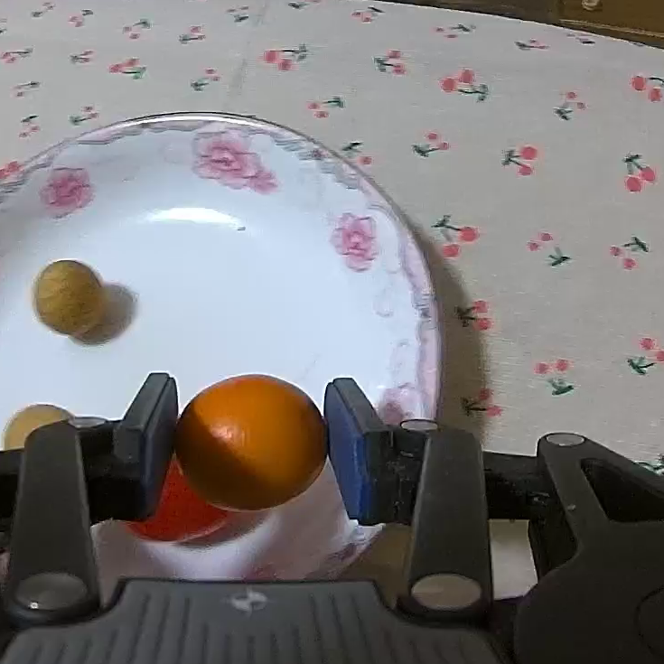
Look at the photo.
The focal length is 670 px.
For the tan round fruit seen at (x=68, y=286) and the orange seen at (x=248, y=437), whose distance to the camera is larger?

the tan round fruit

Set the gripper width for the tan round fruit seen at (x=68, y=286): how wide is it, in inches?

1.0 inches

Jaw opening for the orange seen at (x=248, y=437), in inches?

1.2 inches

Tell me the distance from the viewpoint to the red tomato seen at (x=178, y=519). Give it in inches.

6.6 inches

